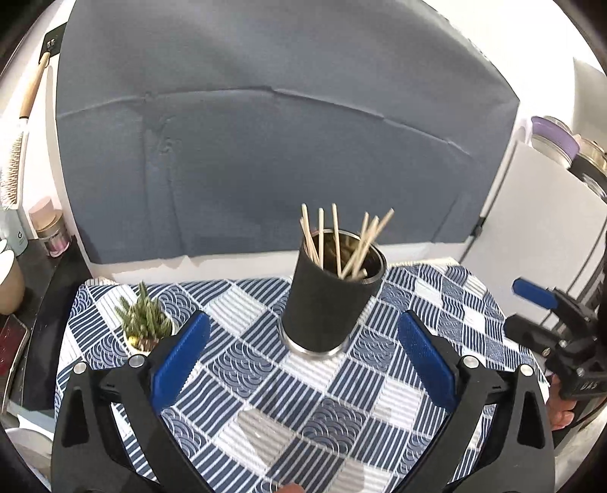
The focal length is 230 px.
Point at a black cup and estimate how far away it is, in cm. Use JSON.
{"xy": [325, 305], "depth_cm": 25.6}
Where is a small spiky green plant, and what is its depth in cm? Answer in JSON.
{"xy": [146, 324], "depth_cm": 20.6}
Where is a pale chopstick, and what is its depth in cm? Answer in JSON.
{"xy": [338, 259], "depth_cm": 31.1}
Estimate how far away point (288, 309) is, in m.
0.313
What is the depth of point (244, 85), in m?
0.268
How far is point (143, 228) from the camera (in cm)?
35.1
